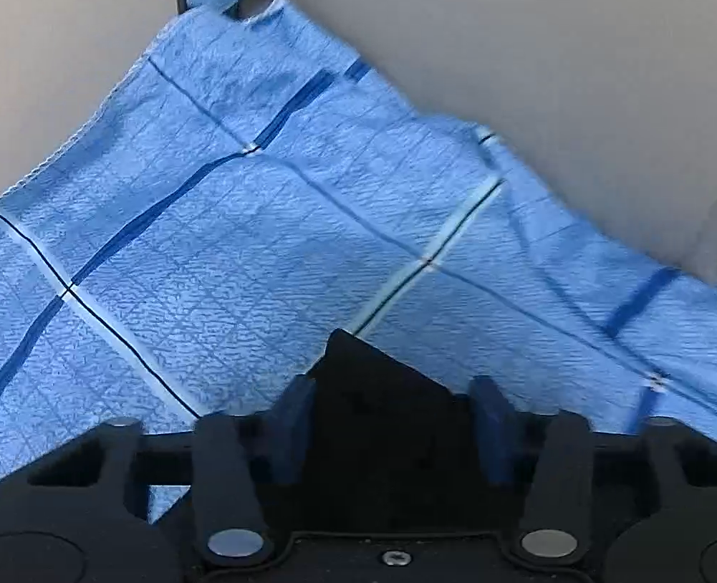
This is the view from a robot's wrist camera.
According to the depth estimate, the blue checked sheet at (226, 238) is 20.3 centimeters from the camera.
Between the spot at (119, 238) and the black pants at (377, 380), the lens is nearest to the black pants at (377, 380).
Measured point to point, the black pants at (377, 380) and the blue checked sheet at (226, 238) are 9.0 centimeters apart.
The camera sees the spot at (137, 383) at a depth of 16.8 centimeters.
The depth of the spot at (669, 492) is 6.5 centimeters.
